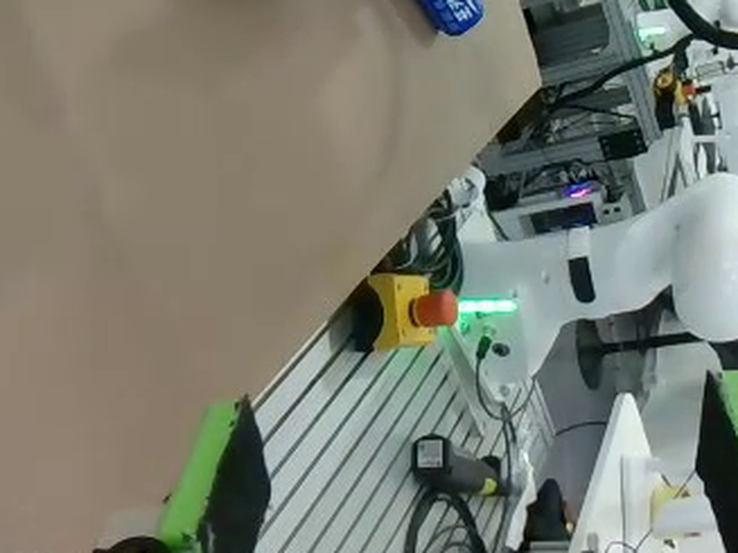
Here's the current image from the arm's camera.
[INFO] estimated depth of the point at (414, 285): 0.9 m
[INFO] the point at (610, 355) range from camera: 3.8 m
[INFO] extra camera distance the point at (425, 466) compared to the point at (211, 211): 0.4 m
[INFO] camera range to the point at (538, 168): 2.9 m
[INFO] camera depth of the point at (664, 46): 2.4 m
